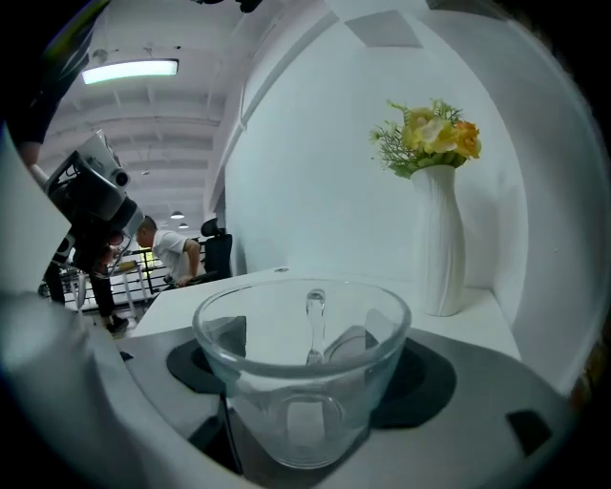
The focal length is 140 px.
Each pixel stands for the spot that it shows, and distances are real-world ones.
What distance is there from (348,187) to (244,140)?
1.33 metres

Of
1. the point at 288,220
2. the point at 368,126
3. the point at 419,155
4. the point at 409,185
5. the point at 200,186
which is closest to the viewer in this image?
the point at 419,155

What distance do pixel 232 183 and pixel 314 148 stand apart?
4.684 ft

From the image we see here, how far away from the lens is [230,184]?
5.403ft

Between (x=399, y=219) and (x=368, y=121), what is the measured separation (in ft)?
1.04

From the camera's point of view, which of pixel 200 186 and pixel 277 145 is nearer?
pixel 277 145

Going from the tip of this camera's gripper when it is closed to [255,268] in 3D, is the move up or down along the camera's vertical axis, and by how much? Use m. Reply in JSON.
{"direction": "down", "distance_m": 0.142}

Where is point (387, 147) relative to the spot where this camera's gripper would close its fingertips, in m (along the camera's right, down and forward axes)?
(0.154, -0.230, 0.104)

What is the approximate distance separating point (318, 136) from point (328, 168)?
166 mm

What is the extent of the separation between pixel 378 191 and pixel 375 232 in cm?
11.9

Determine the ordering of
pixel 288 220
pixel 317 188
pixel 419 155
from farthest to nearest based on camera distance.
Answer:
pixel 288 220, pixel 317 188, pixel 419 155

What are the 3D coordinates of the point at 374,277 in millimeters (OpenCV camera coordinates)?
(209, 96, 408)

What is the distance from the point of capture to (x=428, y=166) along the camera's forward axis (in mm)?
160

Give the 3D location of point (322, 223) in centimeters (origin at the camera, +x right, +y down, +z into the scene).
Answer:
(6.4, -8.5, 55.3)

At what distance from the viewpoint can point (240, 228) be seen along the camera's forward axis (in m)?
1.40

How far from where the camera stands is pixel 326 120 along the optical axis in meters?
0.46

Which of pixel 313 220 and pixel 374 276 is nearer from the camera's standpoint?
pixel 374 276

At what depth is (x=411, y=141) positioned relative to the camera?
165mm

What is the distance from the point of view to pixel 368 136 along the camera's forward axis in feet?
1.17

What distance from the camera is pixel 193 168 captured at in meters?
3.22

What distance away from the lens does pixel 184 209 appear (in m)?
4.16

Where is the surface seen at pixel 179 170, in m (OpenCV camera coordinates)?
(-3.532, -2.122, 3.020)

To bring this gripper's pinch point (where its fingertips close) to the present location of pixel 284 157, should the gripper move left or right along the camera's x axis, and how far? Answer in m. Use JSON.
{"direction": "left", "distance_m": 0.103}

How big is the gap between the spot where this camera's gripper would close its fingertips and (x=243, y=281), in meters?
0.52

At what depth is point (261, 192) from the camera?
0.94 m

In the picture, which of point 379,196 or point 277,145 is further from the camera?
point 277,145
